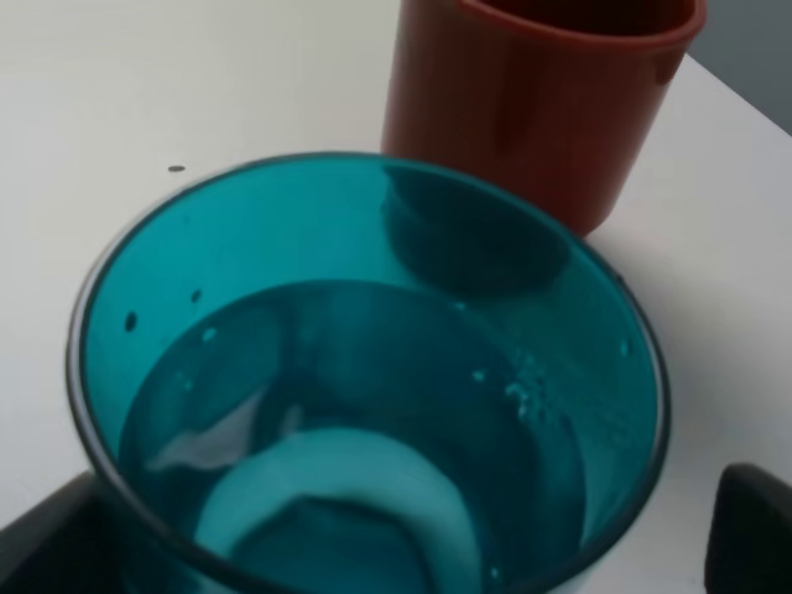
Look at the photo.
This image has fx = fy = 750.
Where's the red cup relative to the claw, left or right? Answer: right
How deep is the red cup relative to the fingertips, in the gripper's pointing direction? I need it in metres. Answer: about 0.089 m
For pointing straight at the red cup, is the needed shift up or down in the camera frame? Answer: up
